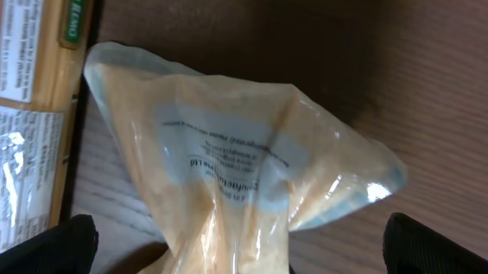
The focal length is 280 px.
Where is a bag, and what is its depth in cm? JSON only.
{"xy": [235, 167], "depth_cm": 10.6}
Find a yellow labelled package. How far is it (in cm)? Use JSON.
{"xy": [10, 106], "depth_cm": 10.7}
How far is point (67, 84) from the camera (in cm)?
11.8
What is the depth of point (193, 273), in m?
0.118
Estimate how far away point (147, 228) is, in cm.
15.0
